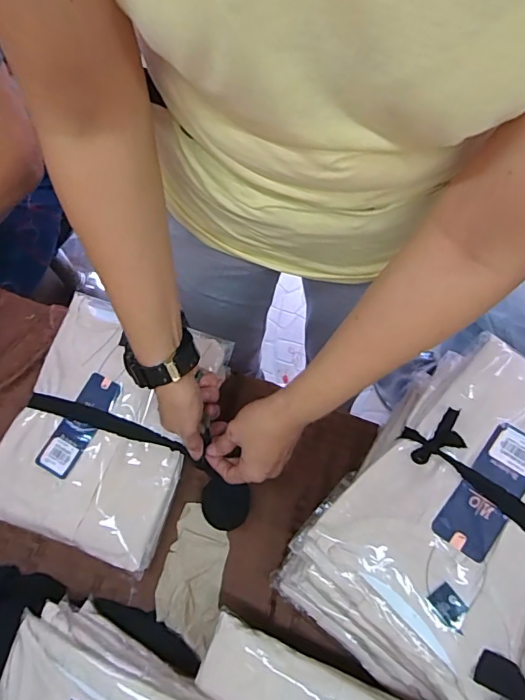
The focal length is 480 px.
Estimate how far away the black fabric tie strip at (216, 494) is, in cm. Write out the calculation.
Endpoints: (33, 393), (242, 524)
Actual span ≈ 29.2 cm
Apparent span = sqrt((242 - 33)^2 + (524 - 393)^2) = 247 px
Distance = focal length * actual span / apparent span = 480 * 29.2 / 247 = 56.7 cm
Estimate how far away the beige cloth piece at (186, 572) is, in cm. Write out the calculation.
Endpoints: (187, 503), (201, 659)
Actual span ≈ 17.9 cm
Apparent span = sqrt((201 - 187)^2 + (659 - 503)^2) = 157 px
Distance = focal length * actual span / apparent span = 480 * 17.9 / 157 = 54.7 cm
